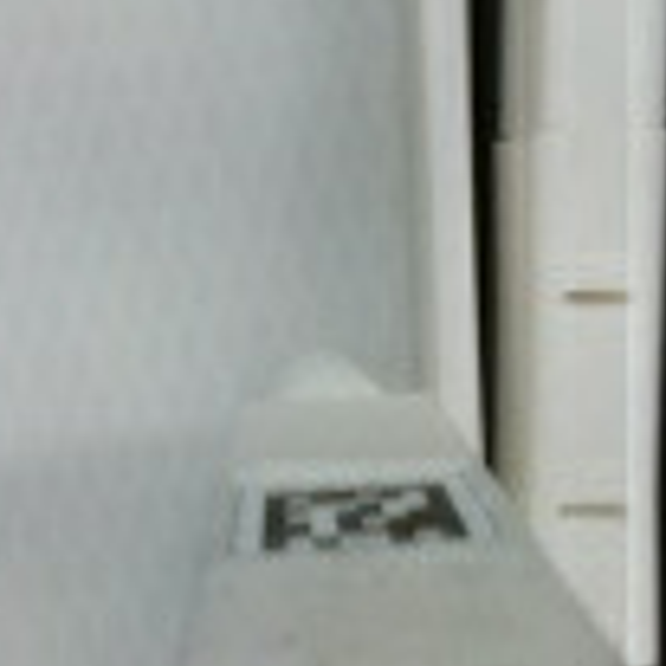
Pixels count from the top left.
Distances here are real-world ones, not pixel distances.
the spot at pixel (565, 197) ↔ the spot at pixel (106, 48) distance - 8.2 cm
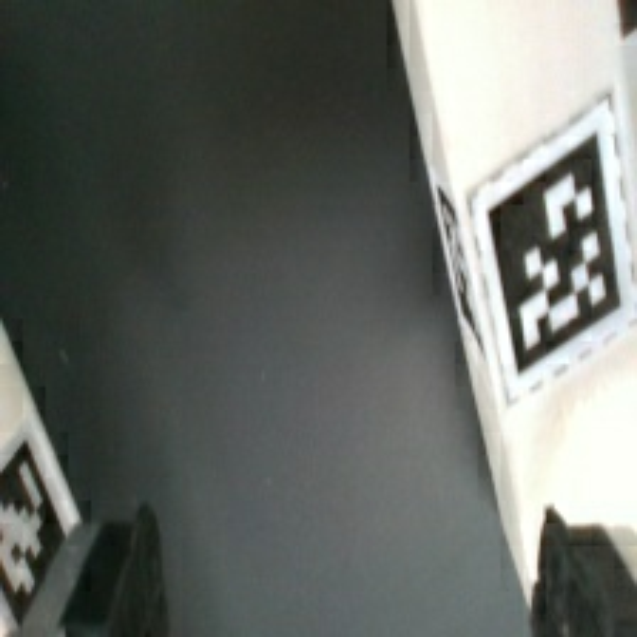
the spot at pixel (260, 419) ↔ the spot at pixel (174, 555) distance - 3.6 cm
